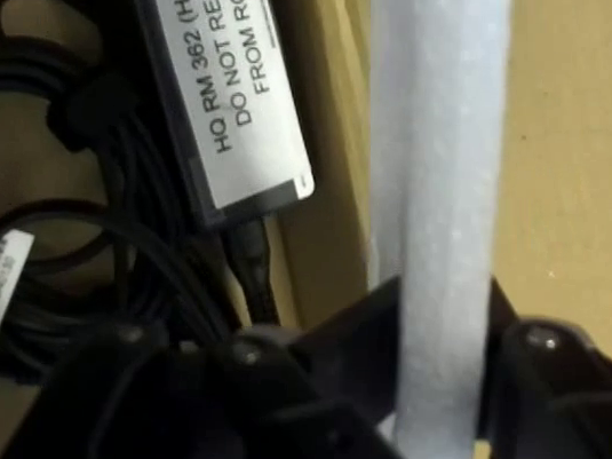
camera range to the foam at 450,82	4.7 in.
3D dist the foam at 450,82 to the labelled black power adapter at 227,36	5.5 in.
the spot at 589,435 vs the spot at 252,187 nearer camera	The spot at 589,435.
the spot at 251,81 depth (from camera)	9.9 in.
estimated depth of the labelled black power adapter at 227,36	9.7 in.
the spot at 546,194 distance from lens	10.8 in.
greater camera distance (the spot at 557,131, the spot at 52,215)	The spot at 557,131.
